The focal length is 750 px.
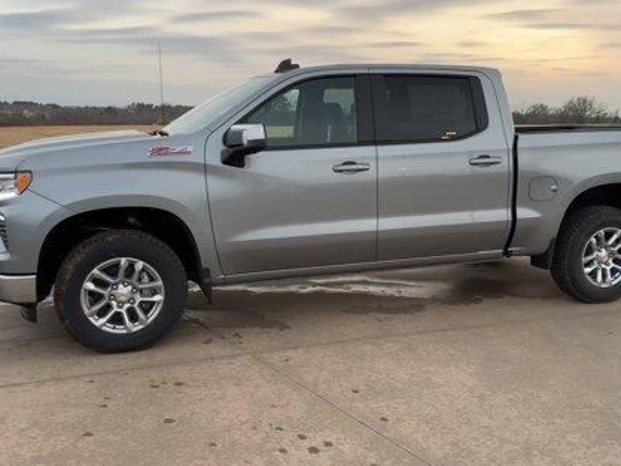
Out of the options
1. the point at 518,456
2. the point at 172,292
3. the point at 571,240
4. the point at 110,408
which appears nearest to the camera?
the point at 518,456

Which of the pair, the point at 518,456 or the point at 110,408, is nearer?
the point at 518,456

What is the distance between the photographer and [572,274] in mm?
6044

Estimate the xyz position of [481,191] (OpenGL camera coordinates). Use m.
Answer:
(1.31, 0.32, -5.68)

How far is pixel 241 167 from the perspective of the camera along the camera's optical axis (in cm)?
510

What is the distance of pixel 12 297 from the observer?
4.81 m

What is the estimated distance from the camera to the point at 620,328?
18.1 ft

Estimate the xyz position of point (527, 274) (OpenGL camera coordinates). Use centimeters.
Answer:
(215, -41, -734)

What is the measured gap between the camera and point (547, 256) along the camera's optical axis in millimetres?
6118

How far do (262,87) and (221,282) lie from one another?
4.61ft

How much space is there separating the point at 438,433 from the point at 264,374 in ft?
4.22

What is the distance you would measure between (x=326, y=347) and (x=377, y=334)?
0.48 metres

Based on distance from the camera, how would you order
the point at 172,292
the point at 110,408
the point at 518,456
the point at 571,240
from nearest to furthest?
1. the point at 518,456
2. the point at 110,408
3. the point at 172,292
4. the point at 571,240

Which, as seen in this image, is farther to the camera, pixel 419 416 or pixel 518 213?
pixel 518 213

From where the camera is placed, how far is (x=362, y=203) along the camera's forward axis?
539cm

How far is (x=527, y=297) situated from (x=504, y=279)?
710mm

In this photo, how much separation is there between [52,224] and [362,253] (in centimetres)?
214

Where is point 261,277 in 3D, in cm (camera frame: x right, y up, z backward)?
(-35, -32, -536)

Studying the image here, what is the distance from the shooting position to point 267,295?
6.67 metres

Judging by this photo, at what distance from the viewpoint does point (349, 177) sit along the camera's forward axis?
5.32 m

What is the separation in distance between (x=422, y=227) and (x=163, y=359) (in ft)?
6.87

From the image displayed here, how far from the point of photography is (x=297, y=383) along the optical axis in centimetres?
447

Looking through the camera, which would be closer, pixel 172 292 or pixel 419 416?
pixel 419 416
